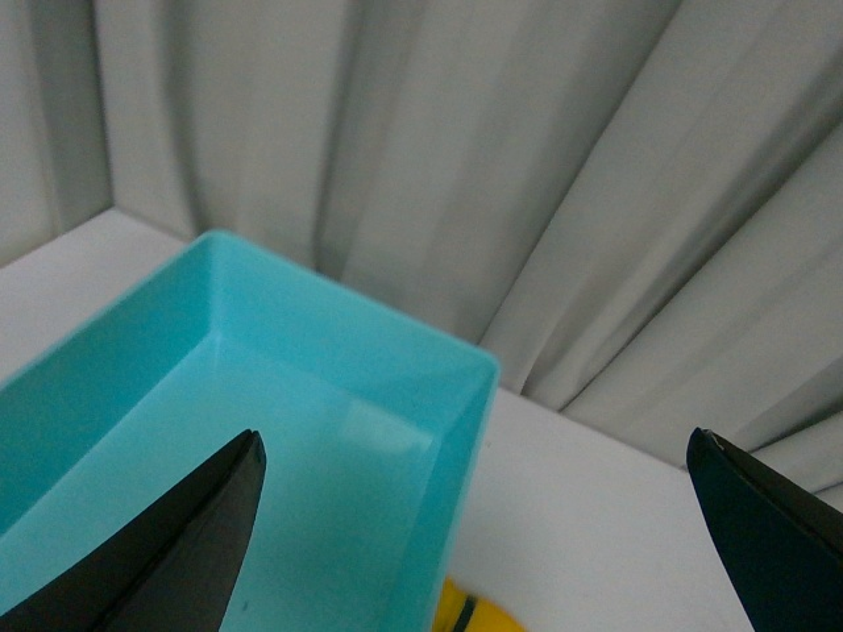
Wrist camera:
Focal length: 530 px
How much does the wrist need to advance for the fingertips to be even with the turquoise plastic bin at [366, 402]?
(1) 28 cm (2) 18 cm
(1) 28 cm
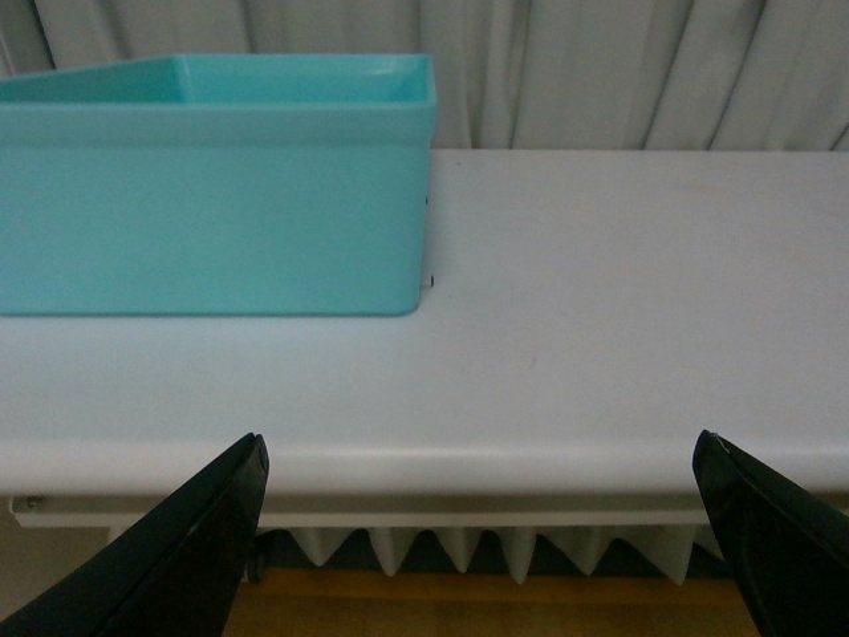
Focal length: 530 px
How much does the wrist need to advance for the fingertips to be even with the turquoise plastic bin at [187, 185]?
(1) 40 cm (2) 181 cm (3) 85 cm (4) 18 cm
(4) 18 cm
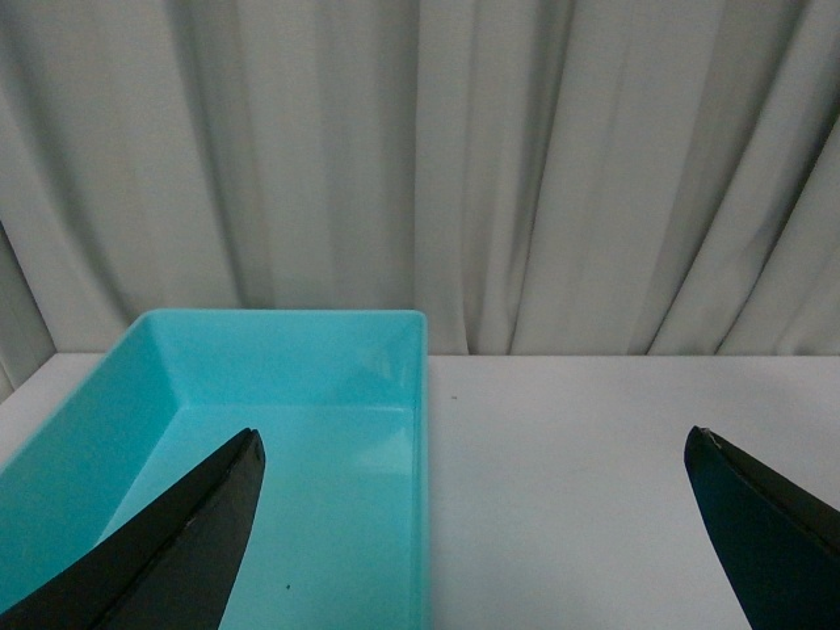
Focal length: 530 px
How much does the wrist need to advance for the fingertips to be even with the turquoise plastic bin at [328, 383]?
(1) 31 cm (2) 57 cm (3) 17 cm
(1) 31 cm
